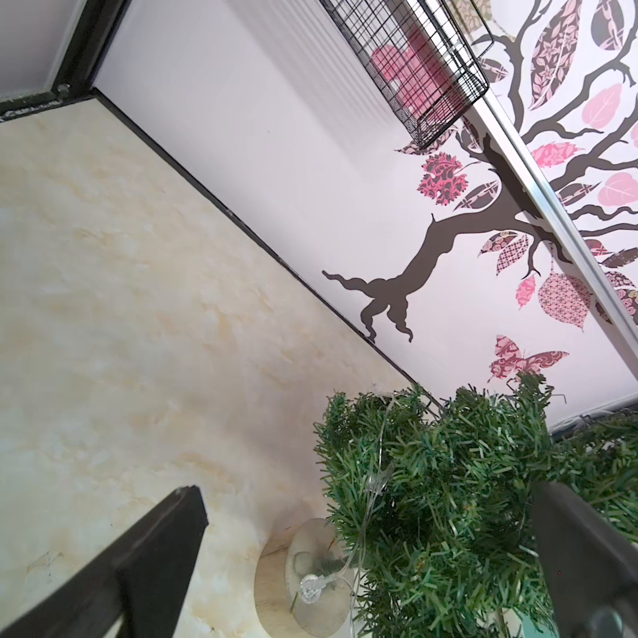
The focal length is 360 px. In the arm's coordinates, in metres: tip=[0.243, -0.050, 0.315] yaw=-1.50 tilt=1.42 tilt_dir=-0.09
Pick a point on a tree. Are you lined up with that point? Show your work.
Tree: pixel (447, 497)
Spot straight below the gripper: below the picture
Offset right in the picture ≈ 0.130 m
Offset up in the picture ≈ 0.062 m
Picture right, in the arm's axes = (cos(yaw), sin(yaw)) = (cos(-1.50), sin(-1.50)) = (0.071, -0.997)
Picture up, in the arm's axes = (-sin(yaw), cos(yaw)) = (0.997, 0.071)
Move = offset right × picture right + offset up × picture up = 0.130 × (0.071, -0.997) + 0.062 × (0.997, 0.071) = (0.071, -0.125) m
Target = tip + move = (0.243, -0.050) + (0.071, -0.125) = (0.314, -0.175) m
Distance to move = √(0.071² + (-0.125)²) = 0.144 m
Lined up (within 0.02 m)? 0.144 ≥ 0.02, so no
